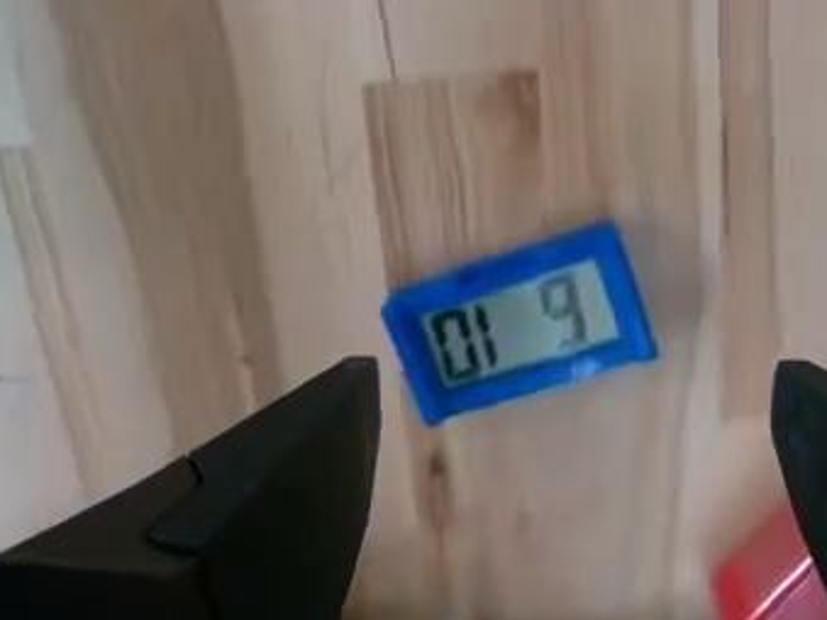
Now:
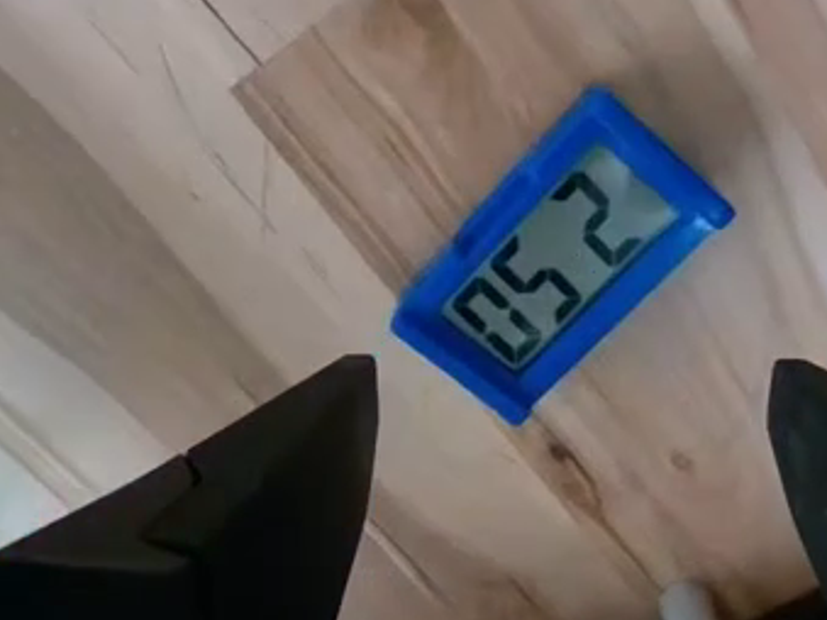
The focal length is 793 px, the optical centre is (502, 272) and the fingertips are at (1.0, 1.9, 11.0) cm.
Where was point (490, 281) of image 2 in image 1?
[467, 315]
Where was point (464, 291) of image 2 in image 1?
[445, 312]
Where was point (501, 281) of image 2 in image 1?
[474, 319]
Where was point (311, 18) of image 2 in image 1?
[447, 71]
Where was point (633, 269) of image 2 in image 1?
[567, 360]
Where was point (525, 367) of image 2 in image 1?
[455, 388]
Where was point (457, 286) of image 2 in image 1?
[442, 306]
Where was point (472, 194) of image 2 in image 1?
[485, 246]
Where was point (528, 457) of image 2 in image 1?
[413, 457]
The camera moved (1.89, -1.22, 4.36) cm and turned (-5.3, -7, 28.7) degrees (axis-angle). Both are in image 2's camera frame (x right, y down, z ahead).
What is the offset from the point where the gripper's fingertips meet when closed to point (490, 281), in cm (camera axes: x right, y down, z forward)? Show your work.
Match in image 1: (467, 315)
Lens distortion: small
Without the rotation = (467, 315) rotated by (5.3, 7, -28.7) degrees = (567, 232)
Disparity in x = 567 - 490 = 77 px
Pixels from centre = 567 - 502 = 65 px
Depth = (focal length · move right - pixels from centre · move ahead) / disparity = (793 · 1.89 - 65 · 4.36) / 77 = (1498.77 - 283.4) / 77 = 1215.37 / 77 = 15.8 cm
Right of the camera = (x - centre x) · depth / focal length = (490 - 502) · 15.8 / 793 = -0.2 cm
Down from the camera = (y - centre y) · depth / focal length = (281 - 272) · 15.8 / 793 = 0.2 cm
From the fingertips = (right, down, depth) - fingertips = (-0.2, 0.2, 15.8) - (1.0, 1.9, 11.0) = (-1.2, -1.7, 4.8) cm
Between the fingers? no
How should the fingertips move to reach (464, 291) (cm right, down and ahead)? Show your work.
Match in image 1: (445, 312)
Lens distortion: small
Without the rotation = (445, 312) rotated by (5.3, 7, -28.7) degrees = (546, 240)
Disparity in x = 546 - 464 = 82 px
Pixels from centre = 546 - 502 = 44 px
Depth = (focal length · move right - pixels from centre · move ahead) / disparity = (793 · 1.89 - 44 · 4.36) / 82 = (1498.77 - 191.84) / 82 = 1306.93 / 82 = 15.9 cm
Right of the camera = (x - centre x) · depth / focal length = (464 - 502) · 15.9 / 793 = -0.8 cm
Down from the camera = (y - centre y) · depth / focal length = (291 - 272) · 15.9 / 793 = 0.4 cm
From the fingertips = (right, down, depth) - fingertips = (-0.8, 0.4, 15.9) - (1.0, 1.9, 11.0) = (-1.8, -1.5, 4.9) cm
Between the fingers? no
